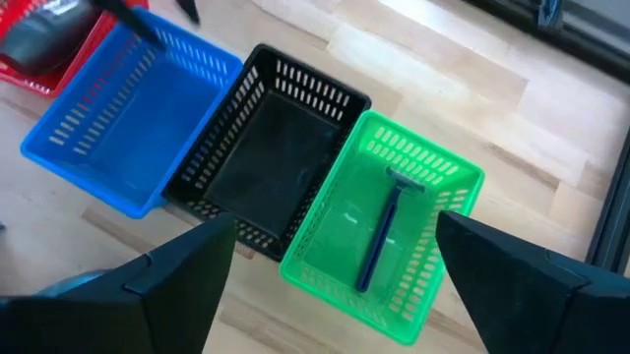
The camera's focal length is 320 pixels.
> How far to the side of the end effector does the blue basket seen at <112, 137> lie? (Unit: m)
0.204 meters to the left.
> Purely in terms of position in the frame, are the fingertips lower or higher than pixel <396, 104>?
Lower.
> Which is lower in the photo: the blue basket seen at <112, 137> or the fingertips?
The fingertips.
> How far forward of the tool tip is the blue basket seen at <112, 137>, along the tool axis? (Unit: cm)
20.4 centimeters.
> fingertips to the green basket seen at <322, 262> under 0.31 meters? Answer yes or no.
Yes.
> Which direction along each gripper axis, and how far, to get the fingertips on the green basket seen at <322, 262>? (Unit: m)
0.003 meters to the left / 0.121 meters down / 0.152 meters forward.
